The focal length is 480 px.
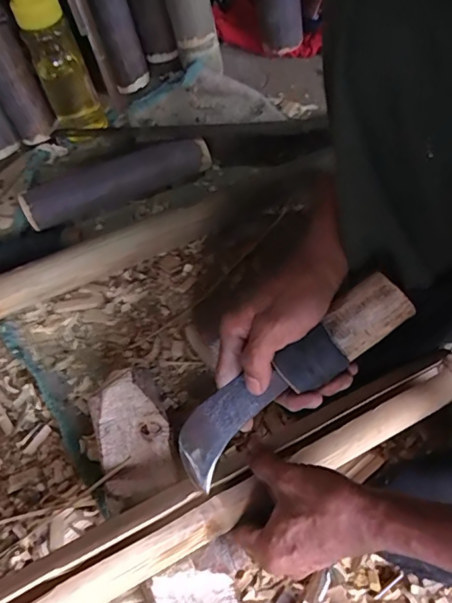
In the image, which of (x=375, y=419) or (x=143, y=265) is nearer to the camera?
(x=375, y=419)

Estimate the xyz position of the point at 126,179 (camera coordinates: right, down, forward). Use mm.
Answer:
(-136, -166, 650)

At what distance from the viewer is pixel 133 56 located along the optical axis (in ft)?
2.469

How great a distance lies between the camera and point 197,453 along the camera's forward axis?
0.418 metres

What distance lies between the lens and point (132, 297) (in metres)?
0.621

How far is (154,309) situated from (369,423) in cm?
29.5

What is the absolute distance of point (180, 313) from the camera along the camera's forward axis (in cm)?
60.8

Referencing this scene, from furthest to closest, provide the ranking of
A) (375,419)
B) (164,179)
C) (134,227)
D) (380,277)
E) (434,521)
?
(164,179), (134,227), (375,419), (380,277), (434,521)

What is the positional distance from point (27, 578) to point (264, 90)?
2.388ft

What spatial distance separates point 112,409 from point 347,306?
26.6cm

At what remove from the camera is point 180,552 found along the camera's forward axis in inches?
16.16

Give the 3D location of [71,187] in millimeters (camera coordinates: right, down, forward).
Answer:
(-206, -153, 640)

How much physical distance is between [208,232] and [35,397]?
298 mm

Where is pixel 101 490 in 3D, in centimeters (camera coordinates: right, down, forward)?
(-12.6, 18.9, 48.0)

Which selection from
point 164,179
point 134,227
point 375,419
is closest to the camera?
point 375,419

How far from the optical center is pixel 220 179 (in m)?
0.705

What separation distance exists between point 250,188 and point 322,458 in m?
0.354

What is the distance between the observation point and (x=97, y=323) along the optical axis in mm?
606

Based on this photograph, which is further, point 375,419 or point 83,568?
point 375,419

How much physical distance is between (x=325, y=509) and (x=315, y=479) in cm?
2.5

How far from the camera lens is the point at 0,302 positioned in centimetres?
57.4

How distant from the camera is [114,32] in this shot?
707mm

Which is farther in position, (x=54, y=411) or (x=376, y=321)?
(x=54, y=411)
